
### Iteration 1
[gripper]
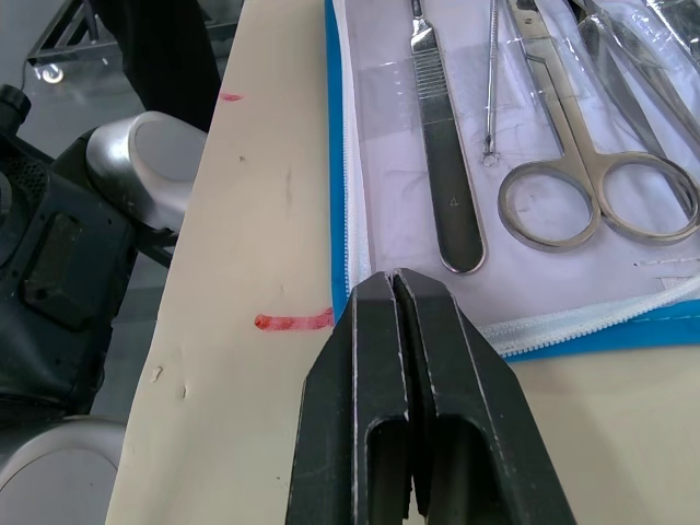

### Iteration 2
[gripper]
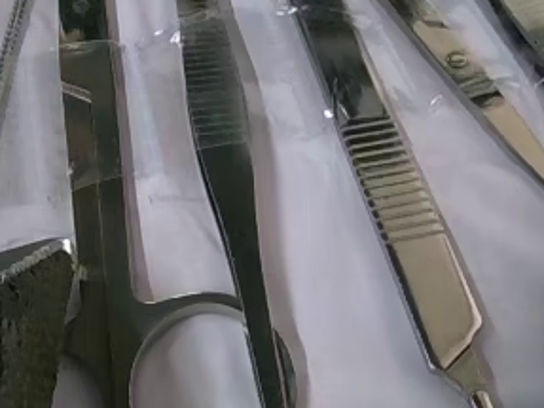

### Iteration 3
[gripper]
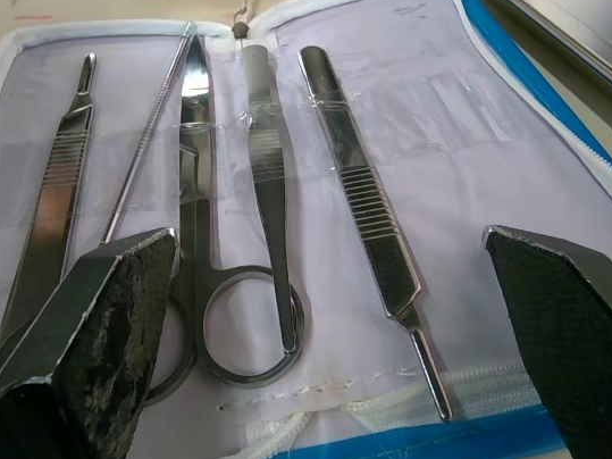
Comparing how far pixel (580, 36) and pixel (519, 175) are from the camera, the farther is pixel (580, 36).
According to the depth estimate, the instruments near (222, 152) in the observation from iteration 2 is 5 inches from the camera.
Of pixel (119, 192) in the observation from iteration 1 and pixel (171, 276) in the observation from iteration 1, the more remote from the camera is pixel (119, 192) in the observation from iteration 1.
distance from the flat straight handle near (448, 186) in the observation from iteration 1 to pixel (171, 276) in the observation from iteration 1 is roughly 3 inches
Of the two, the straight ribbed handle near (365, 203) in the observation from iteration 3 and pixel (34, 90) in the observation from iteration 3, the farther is pixel (34, 90) in the observation from iteration 3.
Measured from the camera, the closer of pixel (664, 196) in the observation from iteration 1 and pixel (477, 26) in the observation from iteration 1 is pixel (664, 196) in the observation from iteration 1.
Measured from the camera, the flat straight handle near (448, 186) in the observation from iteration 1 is 5 inches away.
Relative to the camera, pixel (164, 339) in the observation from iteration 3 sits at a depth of 4 inches.
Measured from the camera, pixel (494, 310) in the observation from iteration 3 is 4 inches away.
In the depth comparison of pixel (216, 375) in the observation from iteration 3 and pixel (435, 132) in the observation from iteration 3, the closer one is pixel (216, 375) in the observation from iteration 3.
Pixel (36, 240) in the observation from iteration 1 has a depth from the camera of 10 inches.
